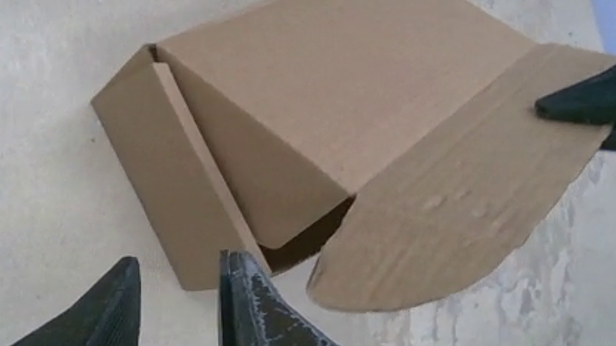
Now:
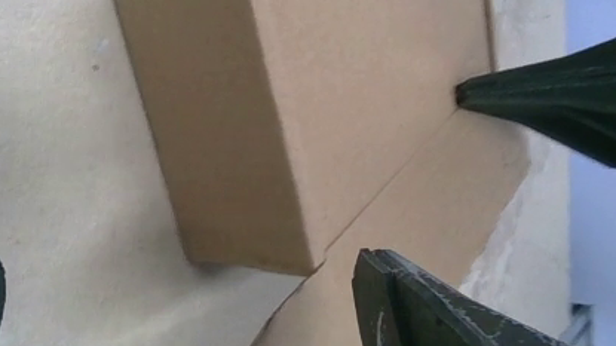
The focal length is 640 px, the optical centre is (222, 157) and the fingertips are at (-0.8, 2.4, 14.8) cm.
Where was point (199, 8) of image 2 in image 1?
[139, 99]
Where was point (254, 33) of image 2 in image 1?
[174, 113]
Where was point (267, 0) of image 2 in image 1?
[179, 89]
